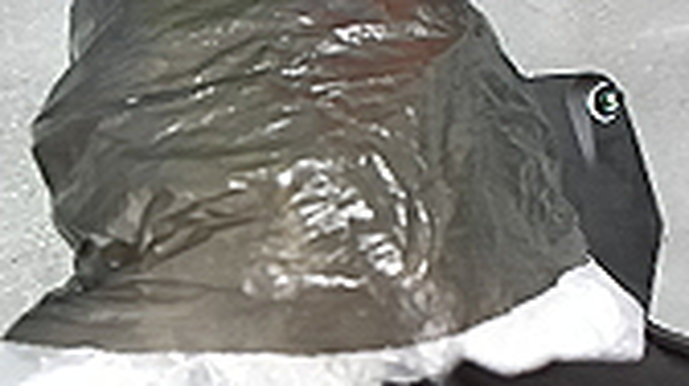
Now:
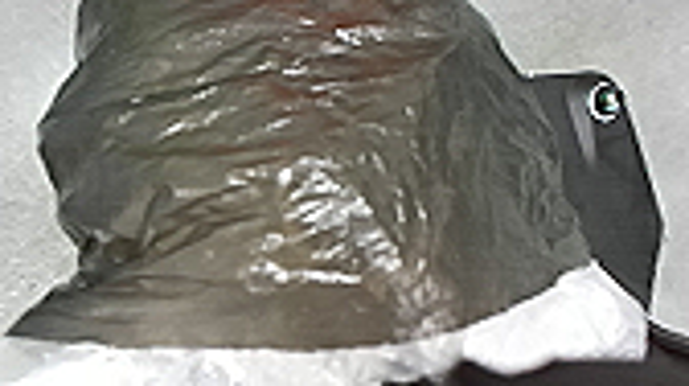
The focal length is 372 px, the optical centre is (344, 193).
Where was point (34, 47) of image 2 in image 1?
out of view
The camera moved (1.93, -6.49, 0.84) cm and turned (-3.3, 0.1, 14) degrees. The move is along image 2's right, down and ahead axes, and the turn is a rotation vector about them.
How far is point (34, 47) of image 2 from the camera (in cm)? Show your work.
Match in image 1: out of view, so can't triangulate
Depth by eye ≈ 63.8 cm
